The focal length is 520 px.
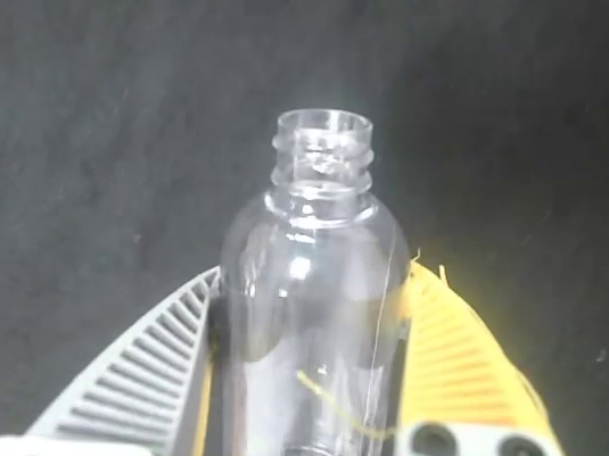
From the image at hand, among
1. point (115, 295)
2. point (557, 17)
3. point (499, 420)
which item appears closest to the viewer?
point (499, 420)

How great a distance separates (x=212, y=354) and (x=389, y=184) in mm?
94

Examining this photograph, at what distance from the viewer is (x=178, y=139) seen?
0.181m

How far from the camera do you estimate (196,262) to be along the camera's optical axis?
19.4 cm

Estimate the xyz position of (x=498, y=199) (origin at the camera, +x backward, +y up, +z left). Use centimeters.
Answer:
(-18.0, 1.0, -6.7)

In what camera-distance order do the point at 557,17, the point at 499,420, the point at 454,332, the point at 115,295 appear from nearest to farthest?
the point at 499,420, the point at 454,332, the point at 557,17, the point at 115,295

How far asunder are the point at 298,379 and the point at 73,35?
0.455ft

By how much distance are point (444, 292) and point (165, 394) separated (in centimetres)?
6.2

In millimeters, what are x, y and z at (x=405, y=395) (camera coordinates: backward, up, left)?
(-92, -29, -18)

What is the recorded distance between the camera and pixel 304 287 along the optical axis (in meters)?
0.104

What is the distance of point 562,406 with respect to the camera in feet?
0.657

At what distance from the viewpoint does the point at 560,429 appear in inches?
7.99

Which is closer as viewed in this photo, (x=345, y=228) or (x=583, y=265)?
(x=345, y=228)

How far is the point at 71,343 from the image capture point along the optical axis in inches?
8.22

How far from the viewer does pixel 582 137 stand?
0.171 metres

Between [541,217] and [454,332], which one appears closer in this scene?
[454,332]

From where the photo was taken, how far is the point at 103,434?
0.264 feet

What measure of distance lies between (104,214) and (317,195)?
0.376ft

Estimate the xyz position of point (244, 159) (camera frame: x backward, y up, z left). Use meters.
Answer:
(-0.181, 0.024, 0.021)

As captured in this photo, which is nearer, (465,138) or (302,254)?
(302,254)

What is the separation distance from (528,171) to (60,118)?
6.43 inches

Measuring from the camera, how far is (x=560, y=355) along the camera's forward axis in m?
0.195

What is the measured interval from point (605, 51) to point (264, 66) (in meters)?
0.108
